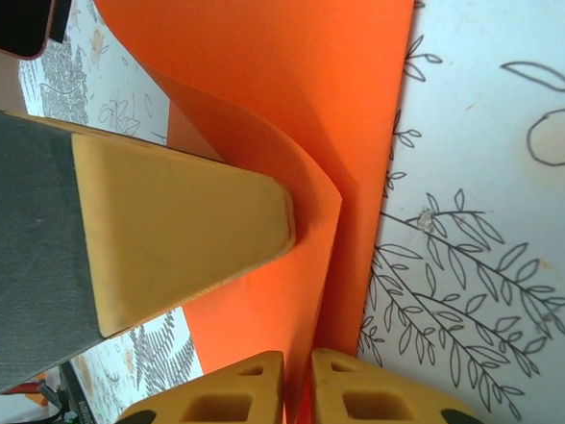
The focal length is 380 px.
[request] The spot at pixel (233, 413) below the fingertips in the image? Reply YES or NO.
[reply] YES
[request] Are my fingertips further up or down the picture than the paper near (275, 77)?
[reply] down
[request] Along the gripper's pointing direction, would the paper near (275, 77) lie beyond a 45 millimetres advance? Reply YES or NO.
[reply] NO
